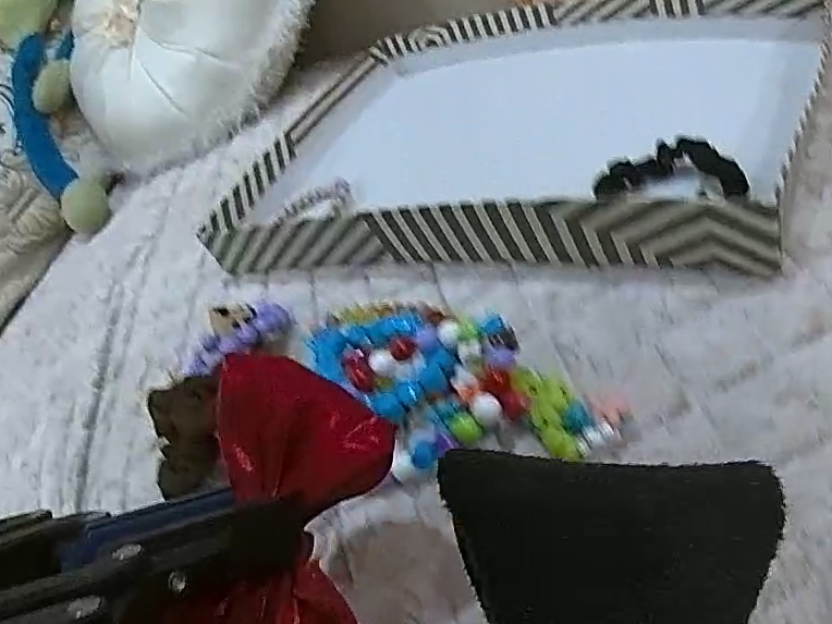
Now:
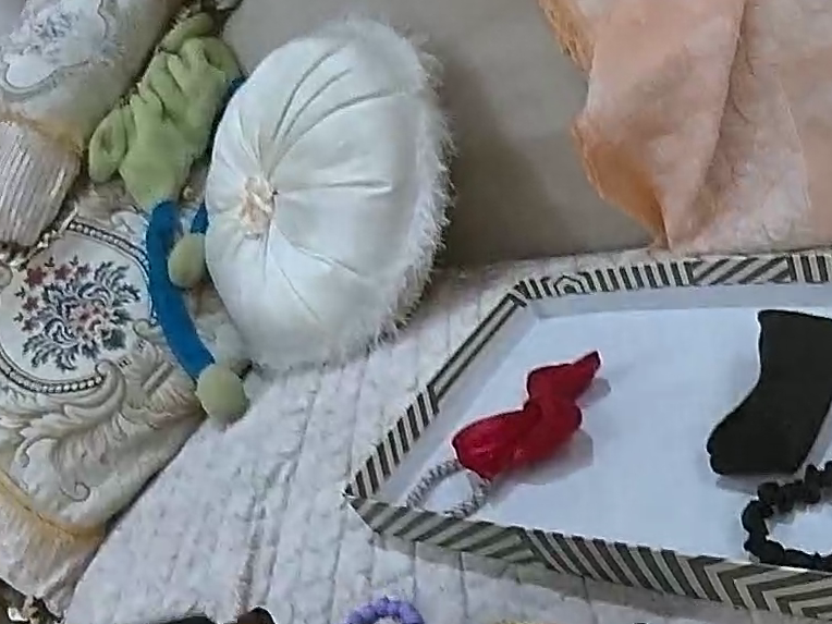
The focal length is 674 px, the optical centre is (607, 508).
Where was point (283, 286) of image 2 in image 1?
[148, 85]
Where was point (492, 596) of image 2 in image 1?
[342, 296]
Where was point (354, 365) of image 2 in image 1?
[216, 150]
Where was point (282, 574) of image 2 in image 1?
[139, 336]
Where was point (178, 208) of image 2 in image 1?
[44, 40]
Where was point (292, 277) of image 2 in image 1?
[156, 74]
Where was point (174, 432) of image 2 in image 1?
[40, 256]
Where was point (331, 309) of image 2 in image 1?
[194, 98]
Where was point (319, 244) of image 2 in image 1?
[185, 37]
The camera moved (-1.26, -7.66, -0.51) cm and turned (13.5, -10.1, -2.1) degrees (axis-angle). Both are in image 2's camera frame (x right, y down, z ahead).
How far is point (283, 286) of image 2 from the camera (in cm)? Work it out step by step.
In image 1: (148, 85)
Lens distortion: too large to triangulate
Depth ≈ 59.0 cm
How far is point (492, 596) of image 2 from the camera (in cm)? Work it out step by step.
In image 1: (342, 296)
Lens distortion: too large to triangulate
Depth ≈ 33.8 cm
